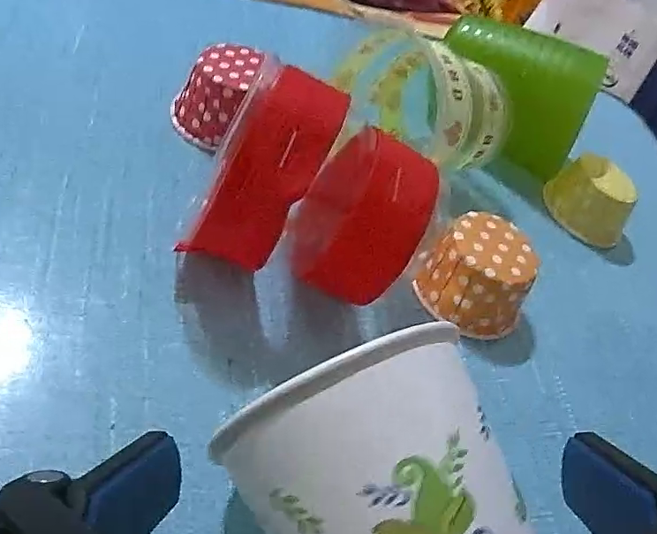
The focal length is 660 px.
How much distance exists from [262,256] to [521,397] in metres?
0.108

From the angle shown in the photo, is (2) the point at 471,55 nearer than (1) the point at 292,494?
No

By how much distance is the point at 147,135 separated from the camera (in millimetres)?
264

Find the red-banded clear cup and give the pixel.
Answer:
(360, 229)

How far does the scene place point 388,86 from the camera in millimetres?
256

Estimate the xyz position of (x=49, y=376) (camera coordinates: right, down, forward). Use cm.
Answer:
(-8.3, 3.1, 18.1)

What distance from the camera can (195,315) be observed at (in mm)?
213

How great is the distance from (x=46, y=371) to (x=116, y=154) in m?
0.102

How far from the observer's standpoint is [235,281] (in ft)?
0.749

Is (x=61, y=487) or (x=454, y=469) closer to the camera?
(x=61, y=487)

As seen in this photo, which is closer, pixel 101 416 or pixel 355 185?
pixel 101 416

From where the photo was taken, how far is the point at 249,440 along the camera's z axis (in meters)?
0.135

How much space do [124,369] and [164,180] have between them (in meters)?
0.087

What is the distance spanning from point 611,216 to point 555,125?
2.12 inches

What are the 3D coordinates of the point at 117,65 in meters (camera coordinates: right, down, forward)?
(-0.100, -0.095, 0.290)

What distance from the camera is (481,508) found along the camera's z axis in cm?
13.1

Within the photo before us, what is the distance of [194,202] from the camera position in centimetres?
24.6

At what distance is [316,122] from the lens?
0.192 m
